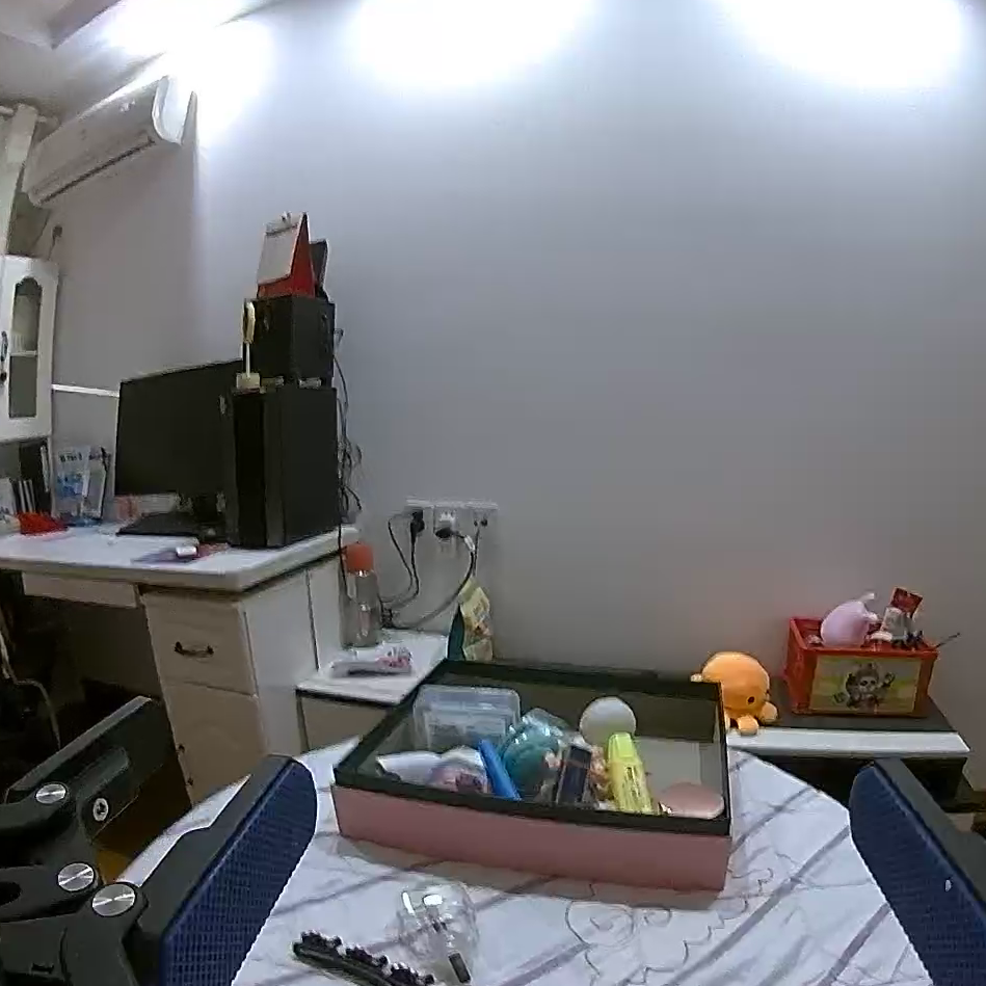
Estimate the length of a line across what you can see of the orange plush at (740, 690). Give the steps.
True size ≈ 17.8 cm
Edges: (714, 654), (764, 722)
Size in the image = √((764 - 714)² + (722 - 654)²) = 84 px
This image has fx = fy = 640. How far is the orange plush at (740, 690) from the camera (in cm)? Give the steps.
Distance from the camera = focal length × true size / size in the image = 640 × 17.8 / 84 = 135.6 cm
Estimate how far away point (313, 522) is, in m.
1.433
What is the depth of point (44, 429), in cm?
173.3
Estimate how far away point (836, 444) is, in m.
1.390
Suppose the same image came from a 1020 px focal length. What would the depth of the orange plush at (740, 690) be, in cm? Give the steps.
Distance from the camera = focal length × true size / size in the image = 1020 × 17.8 / 84 = 216.1 cm
